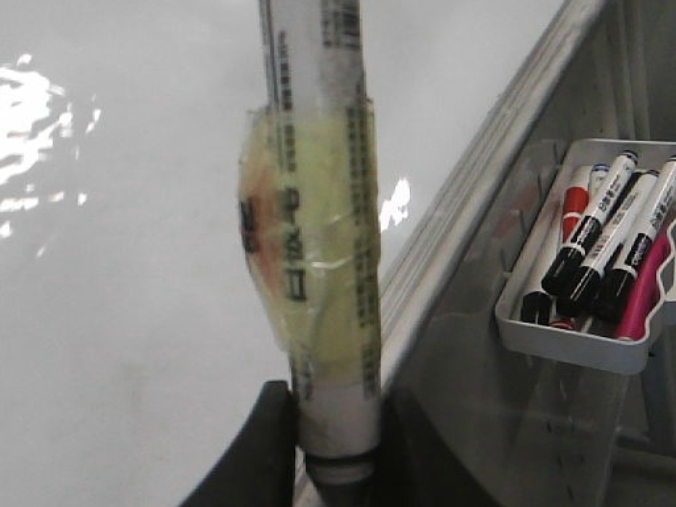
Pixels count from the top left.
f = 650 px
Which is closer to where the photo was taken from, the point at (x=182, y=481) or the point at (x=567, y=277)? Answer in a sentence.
Between the point at (x=182, y=481) and the point at (x=567, y=277), the one more in the foreground is the point at (x=182, y=481).
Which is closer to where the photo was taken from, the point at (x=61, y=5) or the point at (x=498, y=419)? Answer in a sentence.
Between the point at (x=61, y=5) and the point at (x=498, y=419), the one more in the foreground is the point at (x=61, y=5).
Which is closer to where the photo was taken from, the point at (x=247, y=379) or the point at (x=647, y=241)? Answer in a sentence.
Between the point at (x=247, y=379) and the point at (x=647, y=241), the one more in the foreground is the point at (x=247, y=379).
